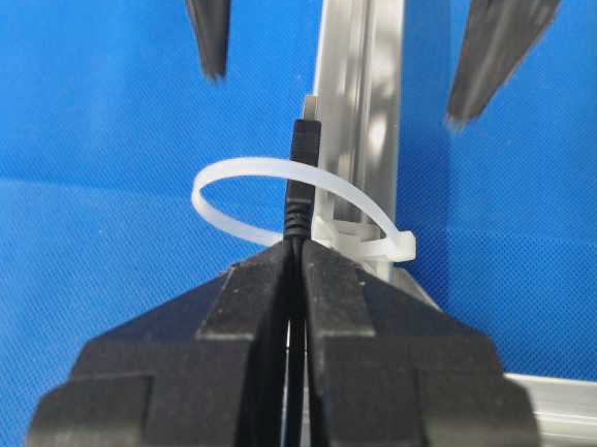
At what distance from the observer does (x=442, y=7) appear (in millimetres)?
280

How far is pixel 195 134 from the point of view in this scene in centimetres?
25.0

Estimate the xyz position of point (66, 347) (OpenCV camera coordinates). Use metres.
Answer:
(-0.074, 0.039, 0.213)

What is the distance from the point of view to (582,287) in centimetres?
22.5

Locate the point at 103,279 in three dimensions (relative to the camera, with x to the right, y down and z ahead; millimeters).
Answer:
(-65, 19, 224)

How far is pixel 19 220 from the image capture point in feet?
0.76

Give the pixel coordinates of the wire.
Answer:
(301, 195)

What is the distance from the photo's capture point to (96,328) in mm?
216

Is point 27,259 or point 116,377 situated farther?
point 27,259

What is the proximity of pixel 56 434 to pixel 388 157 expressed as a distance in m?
0.16

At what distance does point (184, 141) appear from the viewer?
24.8 centimetres

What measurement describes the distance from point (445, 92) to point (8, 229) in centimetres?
16.8

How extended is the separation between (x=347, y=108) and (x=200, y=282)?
0.249 feet

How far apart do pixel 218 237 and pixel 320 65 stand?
0.07 metres

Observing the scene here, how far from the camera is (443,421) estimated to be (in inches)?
2.69

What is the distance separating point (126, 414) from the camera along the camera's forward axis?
68 millimetres

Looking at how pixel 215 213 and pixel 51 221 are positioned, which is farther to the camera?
pixel 51 221

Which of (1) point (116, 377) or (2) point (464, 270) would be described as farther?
(2) point (464, 270)
